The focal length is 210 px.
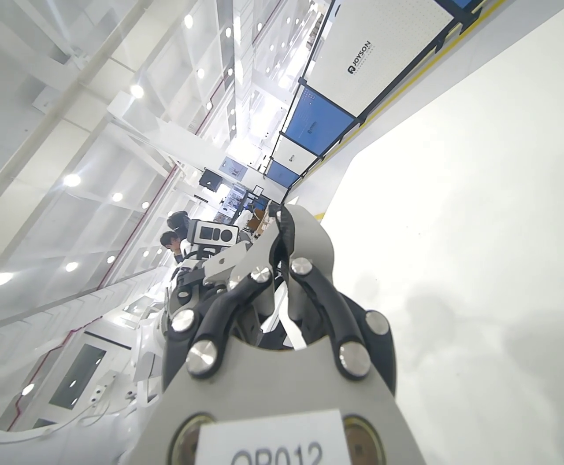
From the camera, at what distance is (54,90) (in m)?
2.79

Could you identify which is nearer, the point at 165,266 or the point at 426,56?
the point at 426,56

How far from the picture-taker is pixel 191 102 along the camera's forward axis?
531.6cm

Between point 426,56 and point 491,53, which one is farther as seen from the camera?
point 426,56

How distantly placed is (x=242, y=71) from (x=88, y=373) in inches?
348.74

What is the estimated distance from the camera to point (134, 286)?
583.1cm

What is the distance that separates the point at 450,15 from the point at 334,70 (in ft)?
3.67

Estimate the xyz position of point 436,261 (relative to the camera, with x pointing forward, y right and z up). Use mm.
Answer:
(238, 182, -48)

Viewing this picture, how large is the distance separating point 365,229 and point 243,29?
6919 millimetres

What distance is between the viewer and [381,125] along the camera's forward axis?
2.24 metres

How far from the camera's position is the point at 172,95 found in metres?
4.66

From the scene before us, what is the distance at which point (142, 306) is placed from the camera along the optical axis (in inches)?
235.88

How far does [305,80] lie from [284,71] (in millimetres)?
3811

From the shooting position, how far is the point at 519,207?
18.9 centimetres

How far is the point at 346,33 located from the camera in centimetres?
206.6

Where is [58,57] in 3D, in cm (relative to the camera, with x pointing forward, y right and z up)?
(271.0, -318.8, 230.5)
